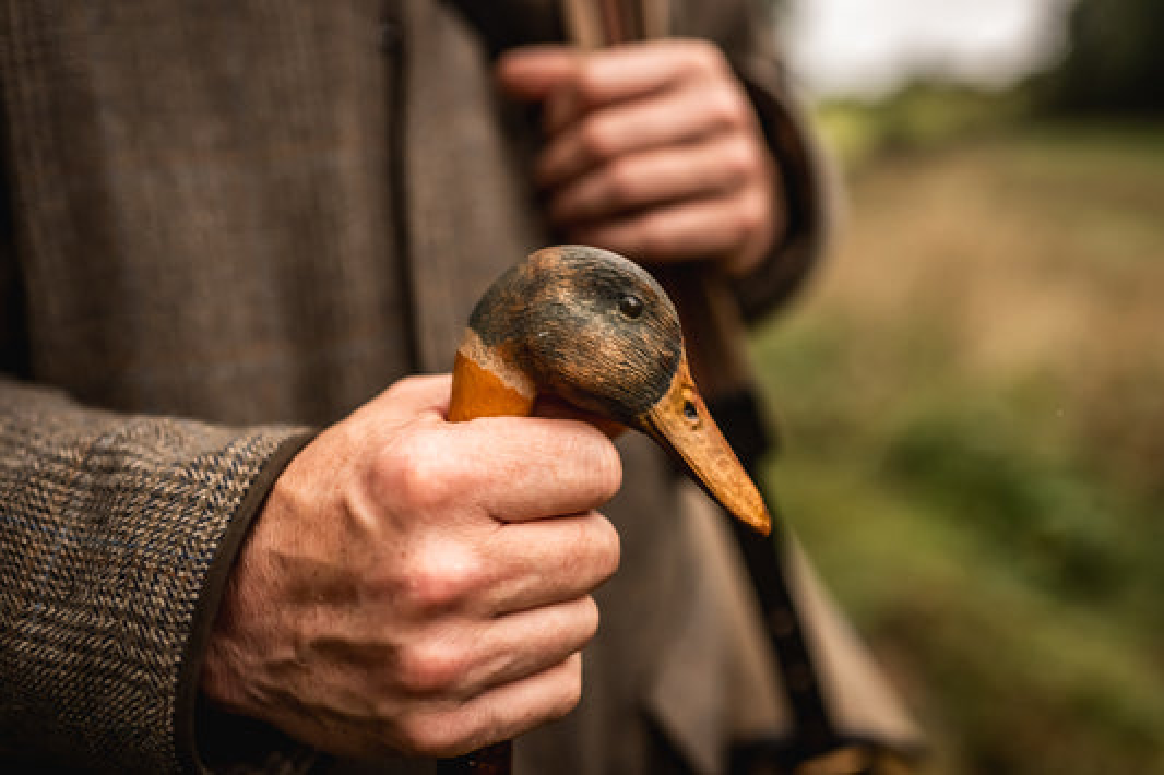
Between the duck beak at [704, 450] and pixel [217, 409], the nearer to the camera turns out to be the duck beak at [704, 450].
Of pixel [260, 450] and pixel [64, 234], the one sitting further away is pixel [64, 234].
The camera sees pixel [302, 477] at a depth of 22.6 cm.
